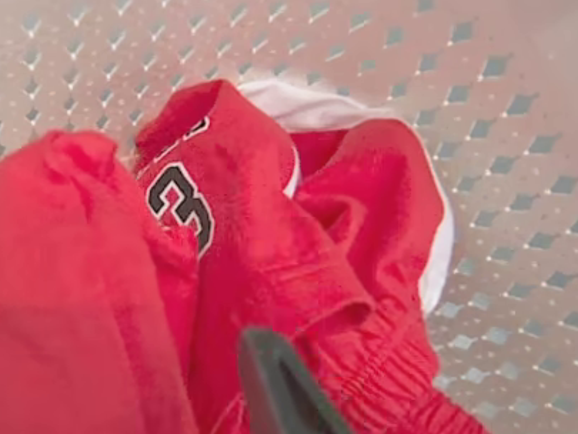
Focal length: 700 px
the basket located at x=507, y=236 distance from the spot at pixel x=443, y=423 (cm): 5.9
